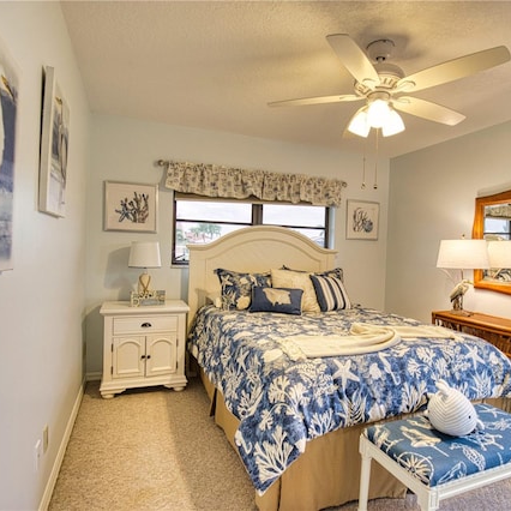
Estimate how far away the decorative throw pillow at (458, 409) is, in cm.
152.1
